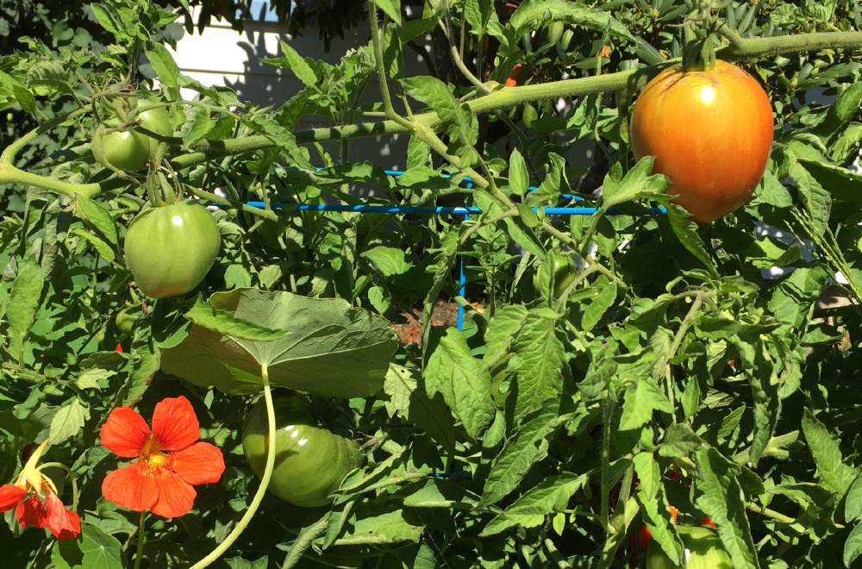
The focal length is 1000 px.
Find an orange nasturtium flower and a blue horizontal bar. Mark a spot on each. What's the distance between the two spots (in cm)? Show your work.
Orange nasturtium flower: pixel (159, 459), depth ≈ 51.1 cm
Blue horizontal bar: pixel (434, 209), depth ≈ 56.3 cm
Offset in the image plane ≈ 19.3 cm
Depth offset = 56.3 − 51.1 = 5.2 cm
Straight-line distance = √(offset in the image plane² + depth offset²) = √(19.3² + 5.2²) = 20.0 cm
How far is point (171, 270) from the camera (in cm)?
48.1
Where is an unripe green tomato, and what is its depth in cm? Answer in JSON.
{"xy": [298, 451], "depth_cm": 51.0}
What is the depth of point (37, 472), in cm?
49.0
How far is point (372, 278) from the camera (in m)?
0.573
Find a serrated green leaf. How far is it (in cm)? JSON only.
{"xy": [538, 503], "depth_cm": 47.6}
